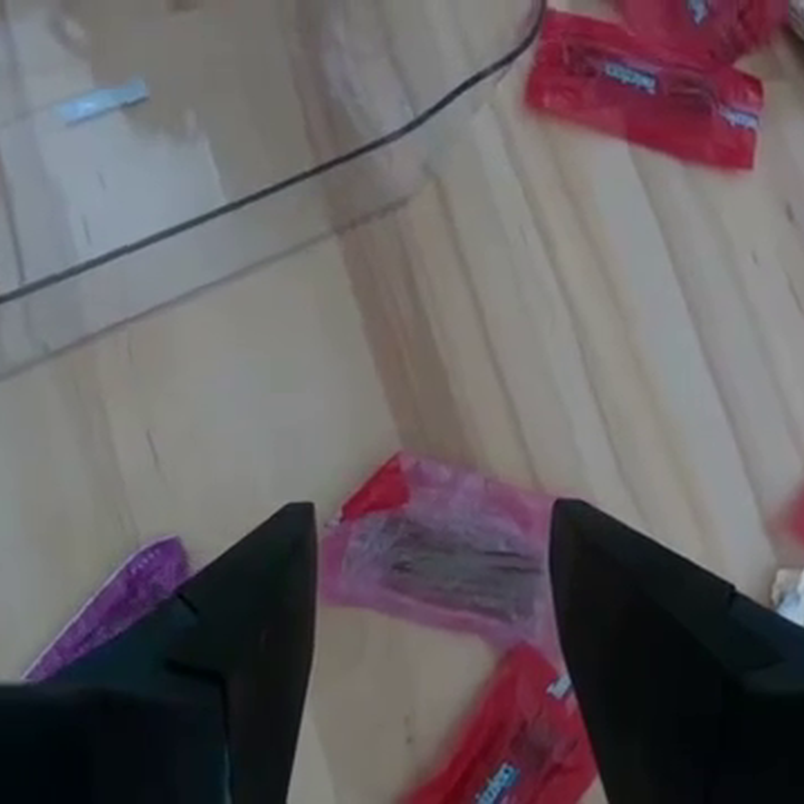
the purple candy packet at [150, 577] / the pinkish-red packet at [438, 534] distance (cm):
11
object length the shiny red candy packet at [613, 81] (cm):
11
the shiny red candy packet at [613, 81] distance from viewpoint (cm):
33
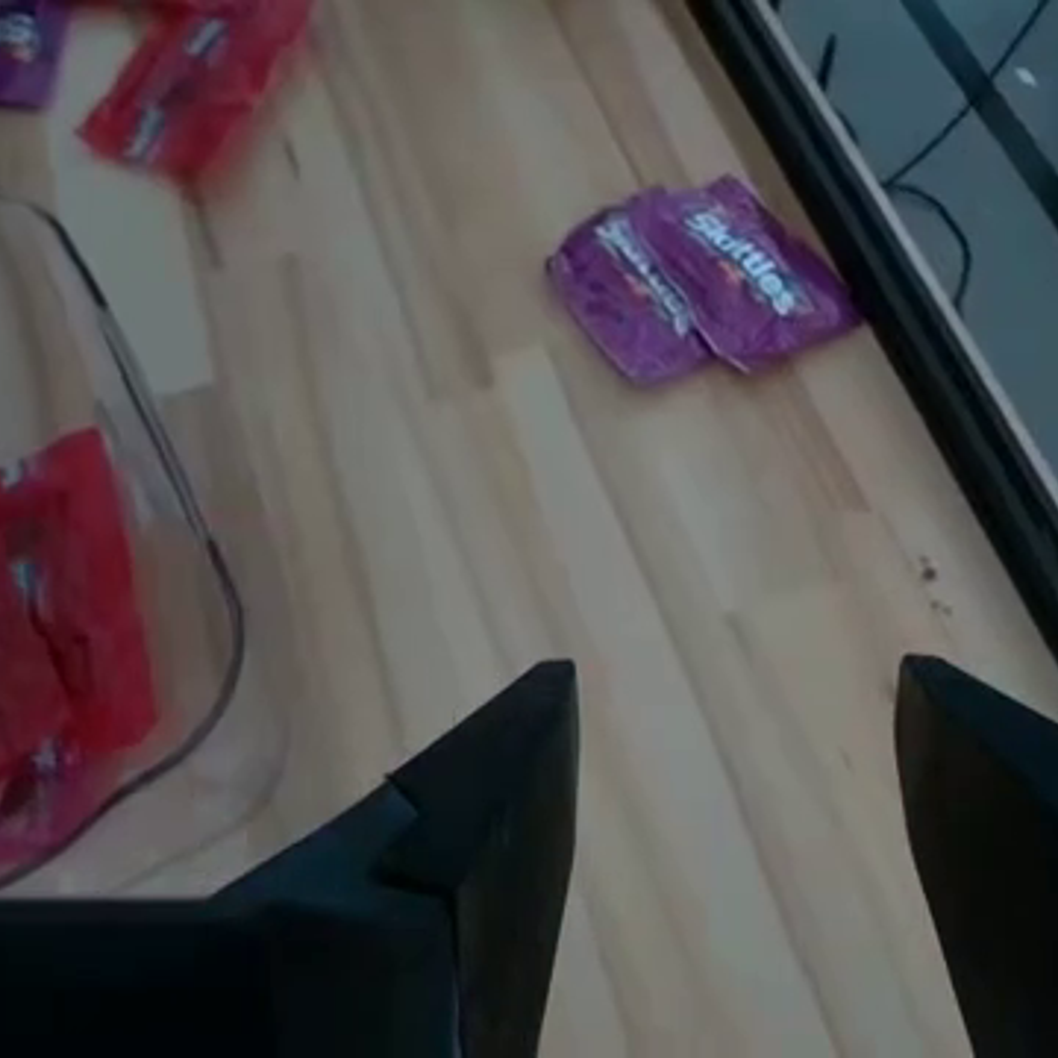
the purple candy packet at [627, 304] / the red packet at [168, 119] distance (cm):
20
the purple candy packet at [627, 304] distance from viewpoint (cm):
38
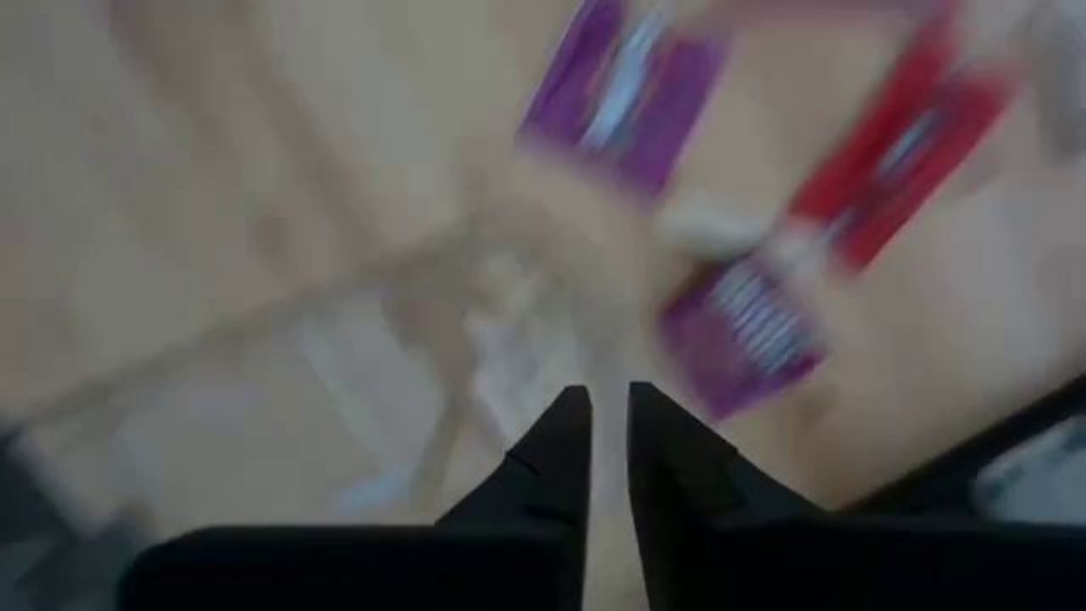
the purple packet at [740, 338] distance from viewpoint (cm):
26
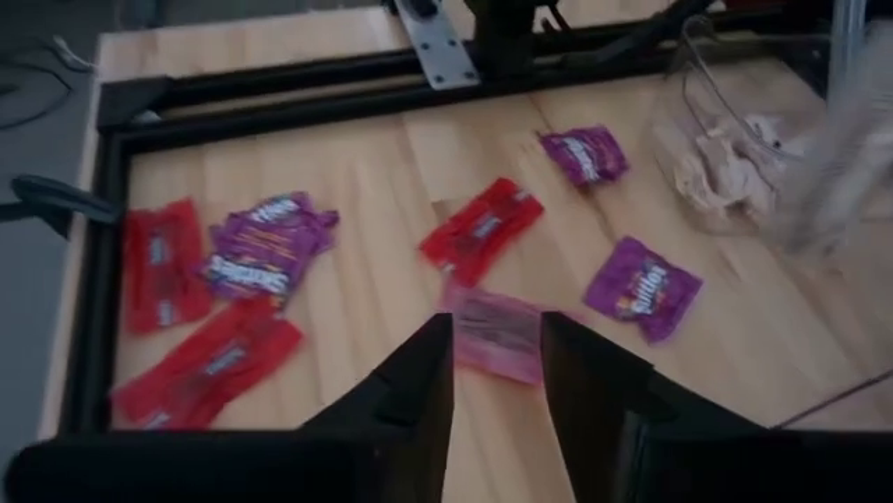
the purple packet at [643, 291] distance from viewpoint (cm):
36
